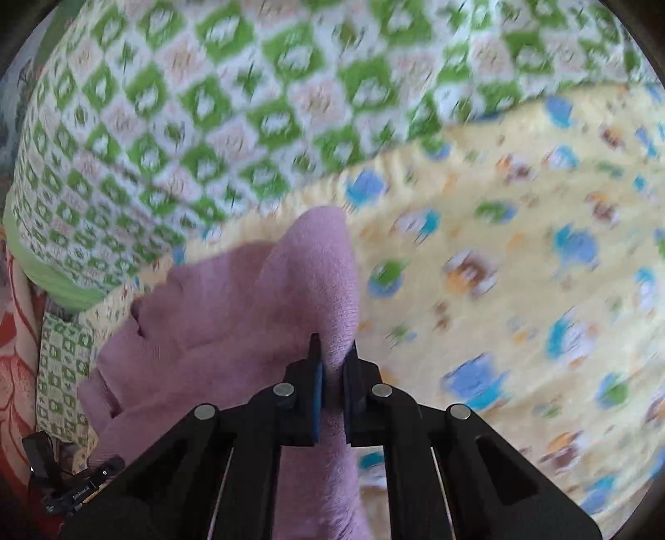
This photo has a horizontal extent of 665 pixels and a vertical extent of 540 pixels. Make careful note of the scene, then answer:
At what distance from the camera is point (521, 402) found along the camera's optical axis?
9.9 centimetres

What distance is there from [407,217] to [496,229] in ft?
0.216

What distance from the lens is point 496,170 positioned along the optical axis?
0.151 meters

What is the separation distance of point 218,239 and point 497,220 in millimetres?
255

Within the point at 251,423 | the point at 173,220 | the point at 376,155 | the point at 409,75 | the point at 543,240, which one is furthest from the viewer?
the point at 173,220

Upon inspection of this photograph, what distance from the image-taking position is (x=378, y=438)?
0.219 ft

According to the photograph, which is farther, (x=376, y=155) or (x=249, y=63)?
(x=376, y=155)

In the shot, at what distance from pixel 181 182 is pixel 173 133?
5.7 centimetres

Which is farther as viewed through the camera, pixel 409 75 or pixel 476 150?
pixel 476 150

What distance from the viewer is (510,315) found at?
116mm

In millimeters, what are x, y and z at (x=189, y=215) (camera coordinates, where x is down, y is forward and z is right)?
(-69, 258, -162)

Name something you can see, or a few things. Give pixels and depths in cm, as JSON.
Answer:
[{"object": "blanket", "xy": [520, 258], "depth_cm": 12.2}]

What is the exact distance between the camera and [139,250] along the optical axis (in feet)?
1.007

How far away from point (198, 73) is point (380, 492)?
0.328 meters

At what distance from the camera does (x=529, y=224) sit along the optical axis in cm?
12.5

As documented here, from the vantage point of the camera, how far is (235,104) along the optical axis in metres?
0.160

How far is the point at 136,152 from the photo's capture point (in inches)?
6.77

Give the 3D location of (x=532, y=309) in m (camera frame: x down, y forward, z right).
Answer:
(0.019, 0.109, 0.112)
